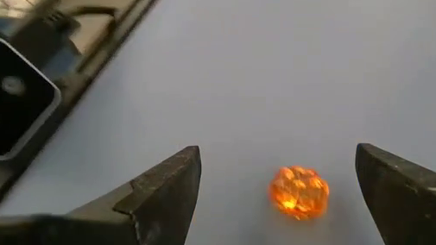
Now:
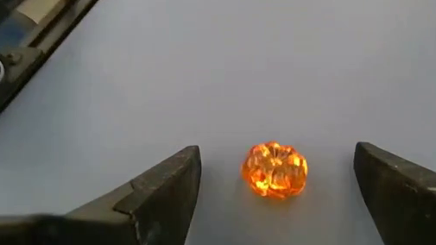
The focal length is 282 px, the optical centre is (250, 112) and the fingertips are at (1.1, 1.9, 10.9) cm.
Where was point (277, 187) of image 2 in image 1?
[302, 208]
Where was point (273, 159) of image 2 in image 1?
[297, 181]
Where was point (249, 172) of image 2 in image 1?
[276, 193]
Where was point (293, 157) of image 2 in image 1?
[314, 179]
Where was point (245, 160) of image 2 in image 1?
[272, 181]
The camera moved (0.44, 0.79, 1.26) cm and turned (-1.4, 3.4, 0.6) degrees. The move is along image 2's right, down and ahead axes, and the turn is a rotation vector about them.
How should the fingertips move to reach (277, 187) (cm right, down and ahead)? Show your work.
In image 1: (302, 208)
Lens distortion: small
Corrected for the turn = (302, 208) rotated by (1.4, -3.4, -0.6) degrees = (285, 199)
Shift in y = 199 - 187 = 12 px
Pixels from centre = 199 - 112 = 87 px
Depth = (focal length * move down - pixels from centre * move ahead) / shift = (282 * 0.79 - 87 * 1.26) / 12 = (222.78 - 109.62) / 12 = 113.16 / 12 = 9.4 cm
Right of the camera = (x - centre x) * depth / focal length = (277 - 250) * 9.4 / 282 = 0.9 cm
Down from the camera = (y - centre y) * depth / focal length = (187 - 112) * 9.4 / 282 = 2.5 cm
From the fingertips = (right, down, depth) - fingertips = (0.9, 2.5, 9.4) - (1.1, 1.9, 10.9) = (-0.2, 0.6, -1.5) cm
Between the fingers? yes
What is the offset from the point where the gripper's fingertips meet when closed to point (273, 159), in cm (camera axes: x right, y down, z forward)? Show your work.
In image 1: (297, 181)
Lens distortion: small
Corrected for the turn = (297, 181) rotated by (1.4, -3.4, -0.6) degrees = (280, 173)
Shift in y = 173 - 159 = 14 px
Pixels from centre = 173 - 112 = 61 px
Depth = (focal length * move down - pixels from centre * move ahead) / shift = (282 * 0.79 - 61 * 1.26) / 14 = (222.78 - 76.86) / 14 = 145.92 / 14 = 10.4 cm
Right of the camera = (x - centre x) * depth / focal length = (273 - 250) * 10.4 / 282 = 0.8 cm
Down from the camera = (y - centre y) * depth / focal length = (159 - 112) * 10.4 / 282 = 1.7 cm
From the fingertips = (right, down, depth) - fingertips = (0.8, 1.7, 10.4) - (1.1, 1.9, 10.9) = (-0.3, -0.2, -0.5) cm
Between the fingers? yes
